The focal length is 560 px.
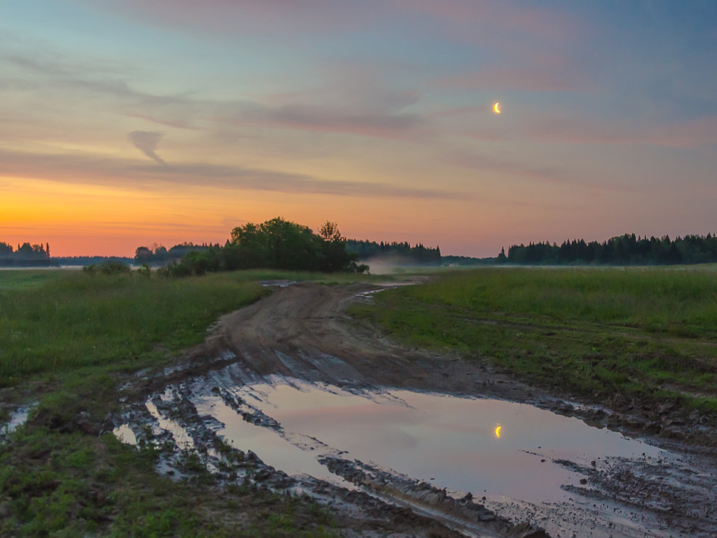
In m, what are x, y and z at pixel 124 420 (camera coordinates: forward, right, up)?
(7.67, -3.21, -2.08)

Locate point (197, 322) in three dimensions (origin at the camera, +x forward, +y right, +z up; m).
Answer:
(18.46, -5.30, -1.75)

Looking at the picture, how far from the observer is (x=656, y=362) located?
10.6 m

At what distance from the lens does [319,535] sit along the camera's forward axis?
4.28 metres

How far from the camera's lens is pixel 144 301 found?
20.7 metres

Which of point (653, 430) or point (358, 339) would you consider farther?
point (358, 339)

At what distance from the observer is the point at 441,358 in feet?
40.5

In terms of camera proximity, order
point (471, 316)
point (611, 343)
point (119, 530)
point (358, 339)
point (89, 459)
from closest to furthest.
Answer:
point (119, 530)
point (89, 459)
point (611, 343)
point (358, 339)
point (471, 316)

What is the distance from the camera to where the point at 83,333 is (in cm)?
1421

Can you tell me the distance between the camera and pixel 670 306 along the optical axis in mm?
17345

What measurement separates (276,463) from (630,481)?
3.62 metres

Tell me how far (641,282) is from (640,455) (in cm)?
1681

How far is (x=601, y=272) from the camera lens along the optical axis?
2592 cm

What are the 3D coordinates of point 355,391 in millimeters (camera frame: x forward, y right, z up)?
(9702, -58, -2123)

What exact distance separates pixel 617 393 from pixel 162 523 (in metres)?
7.24

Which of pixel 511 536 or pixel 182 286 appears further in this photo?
pixel 182 286

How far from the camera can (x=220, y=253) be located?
192ft

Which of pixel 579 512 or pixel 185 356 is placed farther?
pixel 185 356

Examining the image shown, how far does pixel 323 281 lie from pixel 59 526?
4042 centimetres

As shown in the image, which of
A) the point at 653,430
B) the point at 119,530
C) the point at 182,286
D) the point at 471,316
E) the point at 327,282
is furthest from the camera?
the point at 327,282

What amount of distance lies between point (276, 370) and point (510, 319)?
29.4ft

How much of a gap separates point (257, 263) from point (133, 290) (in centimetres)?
3981

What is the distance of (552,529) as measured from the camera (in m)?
4.61
